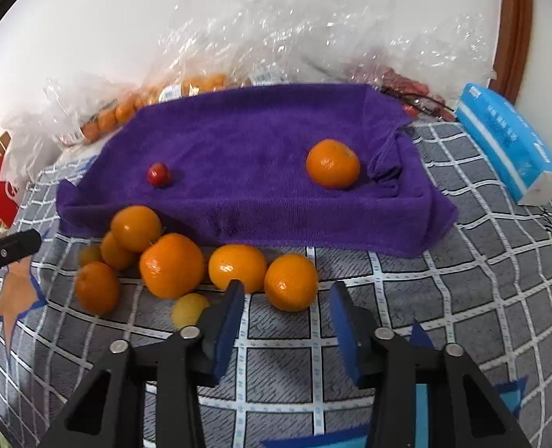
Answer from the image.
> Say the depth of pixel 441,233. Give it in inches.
5.9
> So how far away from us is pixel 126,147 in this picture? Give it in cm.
25.9
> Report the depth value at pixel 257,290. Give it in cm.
15.2
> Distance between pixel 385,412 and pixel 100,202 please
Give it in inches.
11.2
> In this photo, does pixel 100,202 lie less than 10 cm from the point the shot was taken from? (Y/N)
N.
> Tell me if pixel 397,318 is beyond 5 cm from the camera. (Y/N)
Y.
